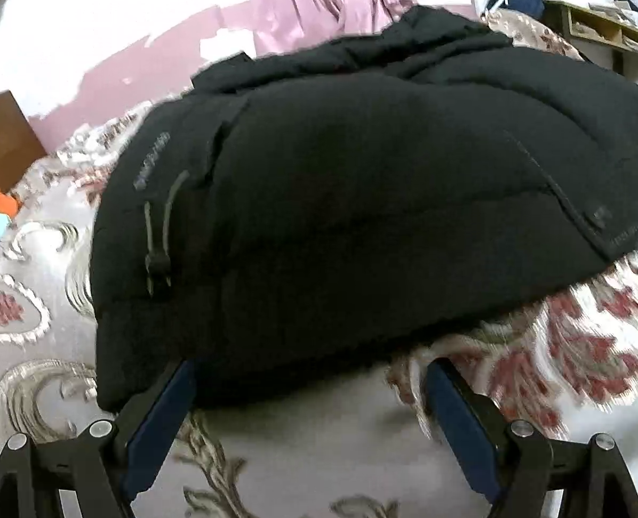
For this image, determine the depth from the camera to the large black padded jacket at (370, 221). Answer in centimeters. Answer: It's roughly 12.1 cm from the lens.
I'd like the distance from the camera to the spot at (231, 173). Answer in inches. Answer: I'd estimate 5.2 in.
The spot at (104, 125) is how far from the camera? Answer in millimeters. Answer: The spot at (104, 125) sits about 946 mm away.
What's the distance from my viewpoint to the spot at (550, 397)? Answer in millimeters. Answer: I'd say 84 mm.
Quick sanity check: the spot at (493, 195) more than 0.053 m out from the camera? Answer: Yes
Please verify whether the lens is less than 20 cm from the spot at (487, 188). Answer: Yes
